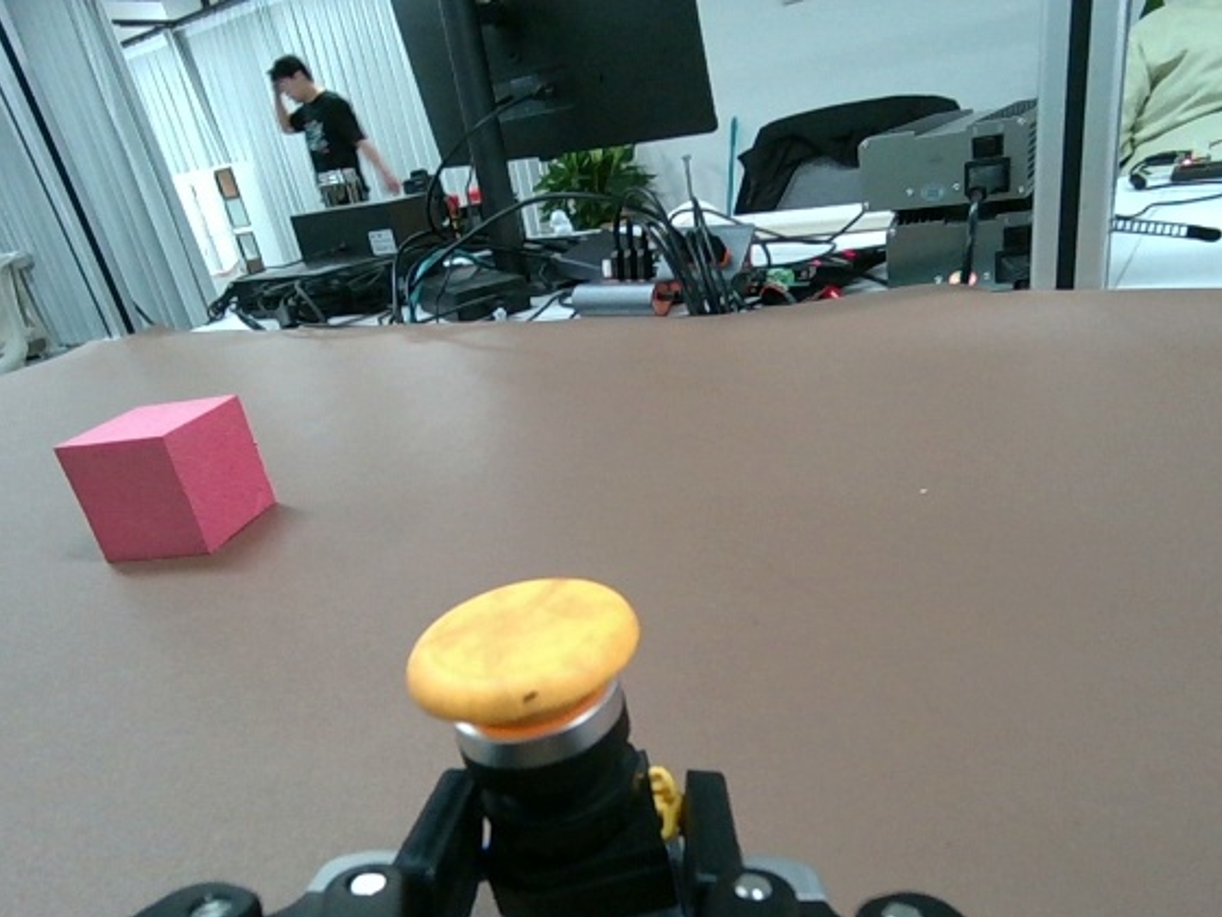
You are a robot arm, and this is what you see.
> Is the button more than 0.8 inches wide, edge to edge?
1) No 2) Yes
2
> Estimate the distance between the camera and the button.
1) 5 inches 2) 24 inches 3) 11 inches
1
